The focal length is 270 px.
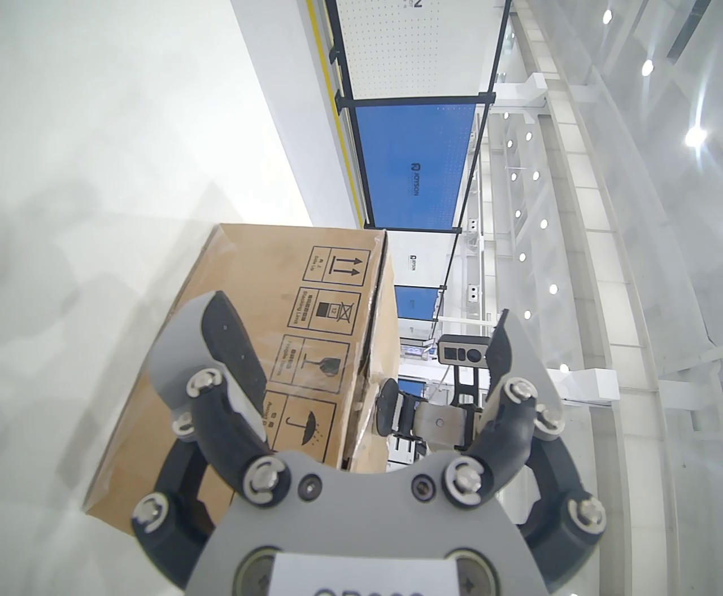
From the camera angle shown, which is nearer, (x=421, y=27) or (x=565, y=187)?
(x=421, y=27)

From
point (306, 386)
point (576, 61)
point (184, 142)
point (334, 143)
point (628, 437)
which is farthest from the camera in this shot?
point (576, 61)

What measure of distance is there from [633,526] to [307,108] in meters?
6.233

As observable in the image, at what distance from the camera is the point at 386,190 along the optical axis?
105.31 inches

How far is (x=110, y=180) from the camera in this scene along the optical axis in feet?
0.531

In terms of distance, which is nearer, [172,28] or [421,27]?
[172,28]

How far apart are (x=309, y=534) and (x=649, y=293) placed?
6.353 meters

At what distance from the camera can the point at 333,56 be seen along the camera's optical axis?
1750mm

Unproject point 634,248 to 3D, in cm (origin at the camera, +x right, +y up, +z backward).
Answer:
(475.7, 88.4, -449.6)

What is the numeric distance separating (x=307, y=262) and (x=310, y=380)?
0.307 ft

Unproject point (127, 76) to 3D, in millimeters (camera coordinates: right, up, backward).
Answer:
(-158, 147, -162)

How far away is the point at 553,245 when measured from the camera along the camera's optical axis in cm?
571.5

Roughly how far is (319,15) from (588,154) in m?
6.155

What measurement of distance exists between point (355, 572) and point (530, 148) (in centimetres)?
845.9

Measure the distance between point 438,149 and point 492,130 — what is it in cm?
672.6

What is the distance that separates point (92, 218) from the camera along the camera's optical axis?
0.154 meters

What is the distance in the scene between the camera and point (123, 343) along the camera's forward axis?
0.177 m

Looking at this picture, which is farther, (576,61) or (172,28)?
(576,61)

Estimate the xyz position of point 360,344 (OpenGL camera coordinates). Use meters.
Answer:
(-0.004, -0.031, -0.181)

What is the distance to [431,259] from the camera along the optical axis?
349.7 cm

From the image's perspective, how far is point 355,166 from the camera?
8.140 feet

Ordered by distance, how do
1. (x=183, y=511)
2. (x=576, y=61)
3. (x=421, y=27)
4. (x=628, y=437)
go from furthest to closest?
1. (x=576, y=61)
2. (x=628, y=437)
3. (x=421, y=27)
4. (x=183, y=511)

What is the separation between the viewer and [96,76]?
14.4cm
